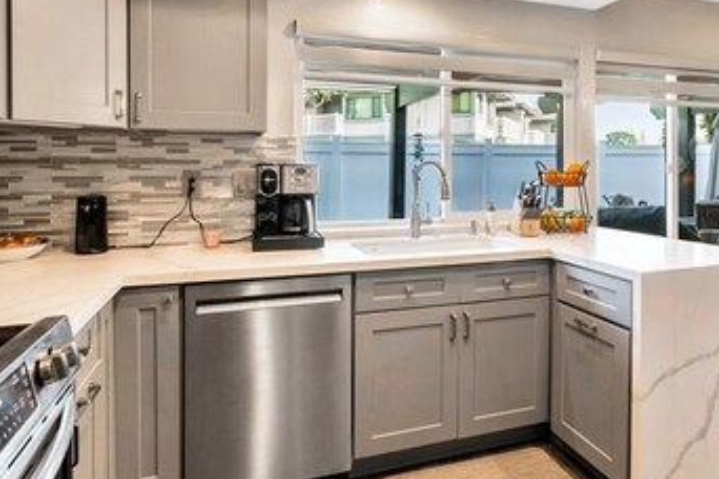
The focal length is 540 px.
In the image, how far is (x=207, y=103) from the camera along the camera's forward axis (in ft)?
7.69

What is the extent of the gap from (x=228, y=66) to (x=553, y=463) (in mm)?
2210

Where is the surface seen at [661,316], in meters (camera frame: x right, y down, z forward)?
(1.08, 0.27, 1.84)

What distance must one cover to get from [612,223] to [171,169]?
281 cm

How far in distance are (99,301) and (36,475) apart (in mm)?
549

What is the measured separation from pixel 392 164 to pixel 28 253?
1730 millimetres

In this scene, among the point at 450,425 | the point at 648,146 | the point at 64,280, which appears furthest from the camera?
the point at 648,146

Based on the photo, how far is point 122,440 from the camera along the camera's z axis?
200 centimetres

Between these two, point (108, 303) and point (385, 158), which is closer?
point (108, 303)

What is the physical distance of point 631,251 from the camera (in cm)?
221

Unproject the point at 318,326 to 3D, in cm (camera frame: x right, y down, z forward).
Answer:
(-14, 32, 212)

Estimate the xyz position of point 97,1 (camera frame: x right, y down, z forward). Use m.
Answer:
(-0.98, -0.92, 2.09)

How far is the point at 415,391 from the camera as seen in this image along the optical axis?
2283 millimetres

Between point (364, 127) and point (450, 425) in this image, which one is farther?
point (364, 127)

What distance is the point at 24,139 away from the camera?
2464 mm

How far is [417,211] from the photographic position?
9.42ft

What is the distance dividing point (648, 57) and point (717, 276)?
78.9 inches

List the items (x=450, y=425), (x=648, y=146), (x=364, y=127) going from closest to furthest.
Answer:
(x=450, y=425) → (x=364, y=127) → (x=648, y=146)

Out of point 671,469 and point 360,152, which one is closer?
point 671,469

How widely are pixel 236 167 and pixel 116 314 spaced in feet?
3.35

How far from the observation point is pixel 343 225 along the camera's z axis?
295 centimetres

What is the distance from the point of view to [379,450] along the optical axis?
2283 millimetres

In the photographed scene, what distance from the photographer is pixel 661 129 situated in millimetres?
3567
